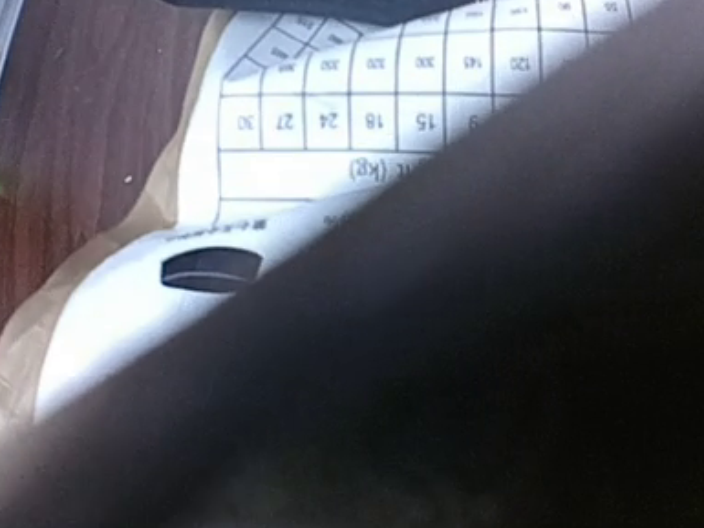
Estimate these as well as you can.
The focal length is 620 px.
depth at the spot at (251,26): 6.3 inches.
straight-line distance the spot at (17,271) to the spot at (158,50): 5.4 inches.
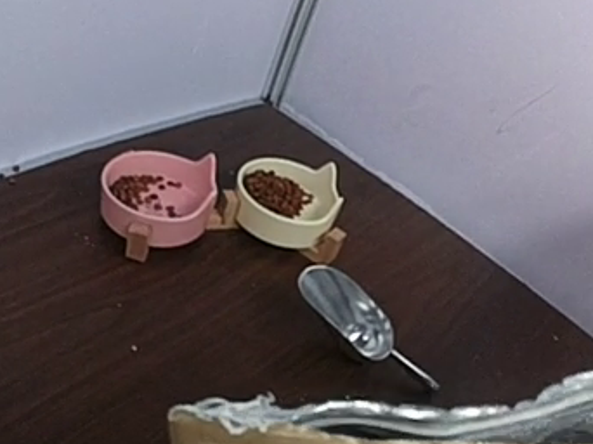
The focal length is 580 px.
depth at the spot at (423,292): 27.7 inches.
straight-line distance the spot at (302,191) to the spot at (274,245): 3.6 inches.
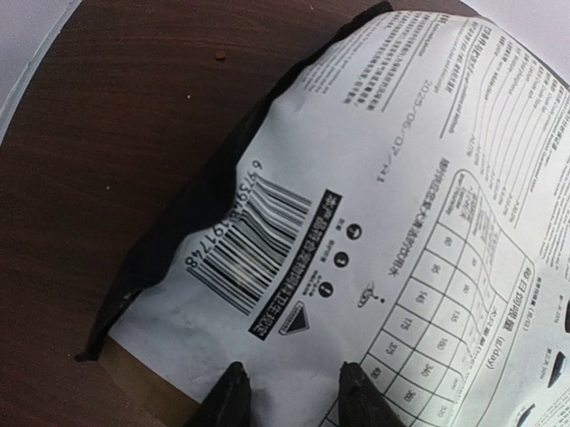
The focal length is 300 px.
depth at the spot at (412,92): 4.3 inches.
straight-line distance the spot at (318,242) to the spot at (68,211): 6.6 inches.
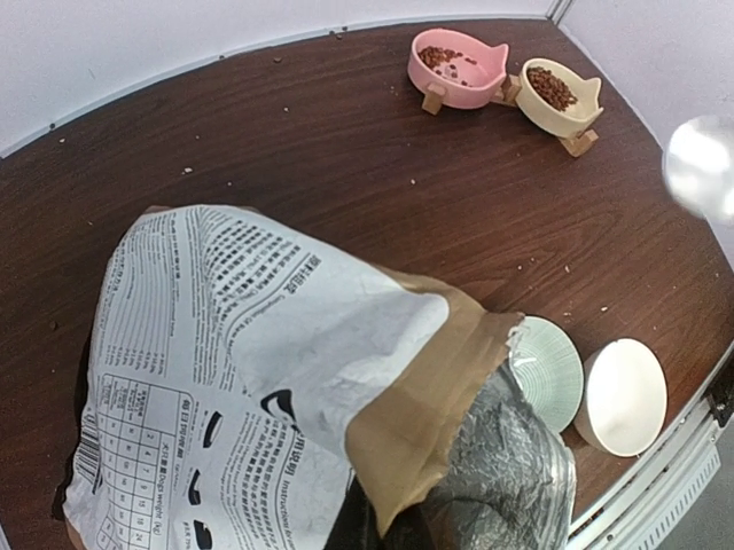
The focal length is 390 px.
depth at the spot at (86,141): 14.7 inches.
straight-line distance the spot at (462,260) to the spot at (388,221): 3.4 inches.
